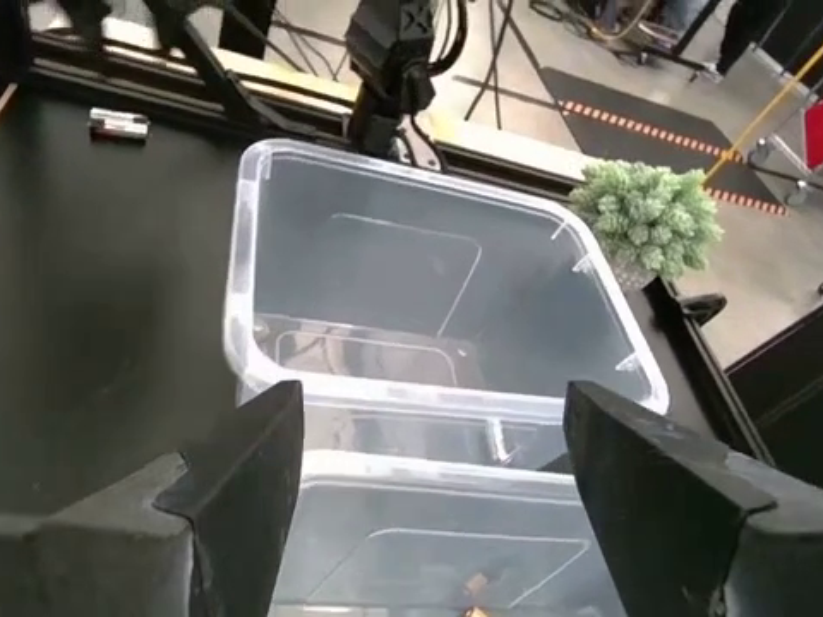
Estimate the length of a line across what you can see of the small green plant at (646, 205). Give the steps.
Real size ≈ 10.6 cm
Endpoints: (639, 266), (651, 167)
Size in the image = √((651 − 639)² + (266 − 167)²) = 100 px
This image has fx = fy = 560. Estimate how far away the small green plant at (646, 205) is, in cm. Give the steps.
Depth = focal length × real size / size in the image = 560 × 10.6 / 100 = 59.4 cm
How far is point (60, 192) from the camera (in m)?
0.469
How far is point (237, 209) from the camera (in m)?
0.299
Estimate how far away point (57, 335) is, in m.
0.385
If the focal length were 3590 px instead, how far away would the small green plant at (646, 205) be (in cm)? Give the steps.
Depth = focal length × real size / size in the image = 3590 × 10.6 / 100 = 380.5 cm
